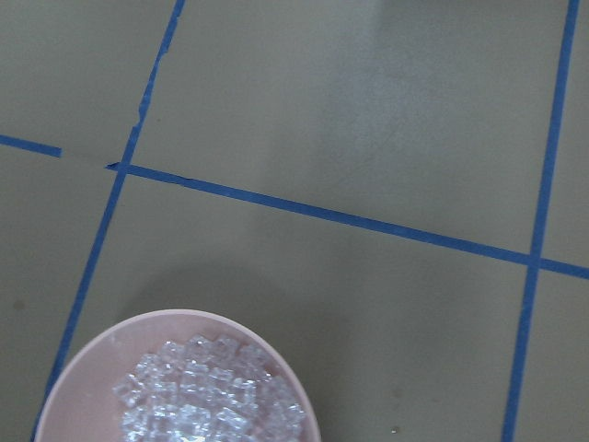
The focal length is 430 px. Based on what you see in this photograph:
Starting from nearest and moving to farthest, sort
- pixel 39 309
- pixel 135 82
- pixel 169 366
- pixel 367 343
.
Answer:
pixel 169 366, pixel 367 343, pixel 39 309, pixel 135 82

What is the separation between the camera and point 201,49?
0.453 metres

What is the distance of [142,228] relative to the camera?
0.420 meters

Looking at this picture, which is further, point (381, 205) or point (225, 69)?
point (225, 69)

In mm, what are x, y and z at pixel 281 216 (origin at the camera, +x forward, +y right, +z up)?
(410, -14, 3)

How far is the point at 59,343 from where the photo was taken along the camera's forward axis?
1.332ft

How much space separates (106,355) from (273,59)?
32.0cm

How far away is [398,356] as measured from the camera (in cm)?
37.7

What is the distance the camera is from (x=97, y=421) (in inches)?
13.76

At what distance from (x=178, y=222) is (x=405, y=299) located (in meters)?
0.228

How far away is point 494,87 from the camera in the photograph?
41.7 cm

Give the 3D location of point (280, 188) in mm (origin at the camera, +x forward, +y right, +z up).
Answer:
(415, -15, 31)

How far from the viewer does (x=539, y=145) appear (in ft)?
1.320

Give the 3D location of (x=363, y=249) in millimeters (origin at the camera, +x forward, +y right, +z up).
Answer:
(398, 63, -28)

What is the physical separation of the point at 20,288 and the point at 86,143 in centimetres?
16.0

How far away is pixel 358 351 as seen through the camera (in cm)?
38.1

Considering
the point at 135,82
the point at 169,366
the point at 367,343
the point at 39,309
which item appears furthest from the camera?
the point at 135,82

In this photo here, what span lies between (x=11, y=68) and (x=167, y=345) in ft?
1.183

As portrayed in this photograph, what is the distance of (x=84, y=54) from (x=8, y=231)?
0.205 metres

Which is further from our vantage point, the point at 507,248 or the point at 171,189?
the point at 171,189

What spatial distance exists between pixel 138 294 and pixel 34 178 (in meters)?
0.170

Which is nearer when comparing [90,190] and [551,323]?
[551,323]

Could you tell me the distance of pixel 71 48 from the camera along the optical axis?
0.469m
